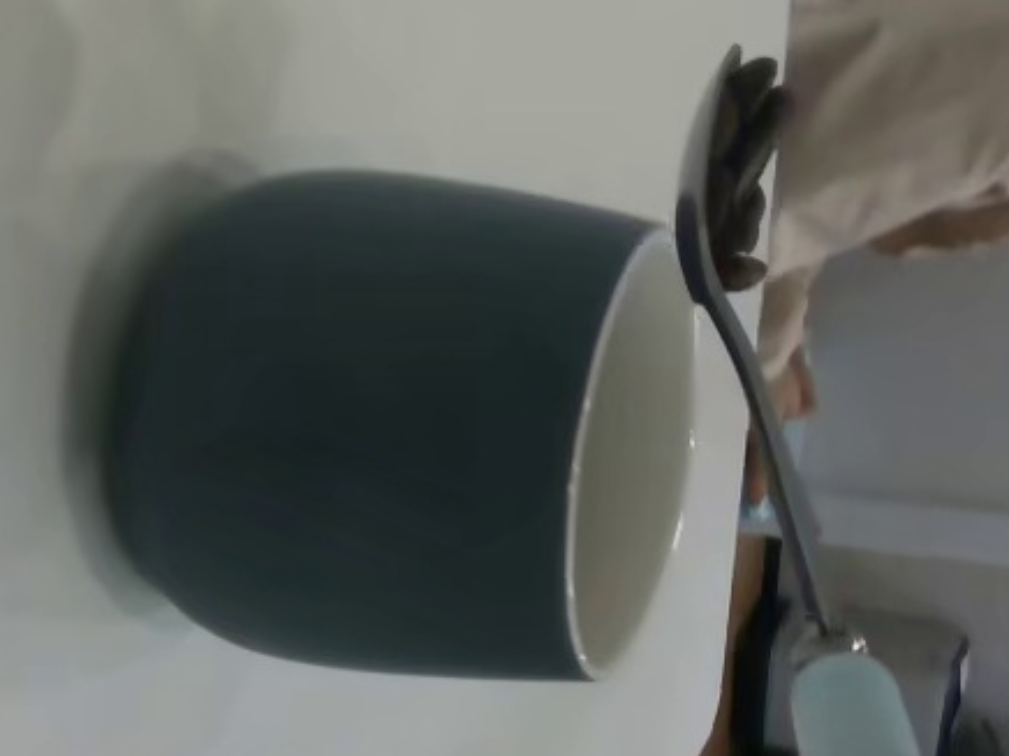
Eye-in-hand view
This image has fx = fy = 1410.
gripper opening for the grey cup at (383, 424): 12 centimeters
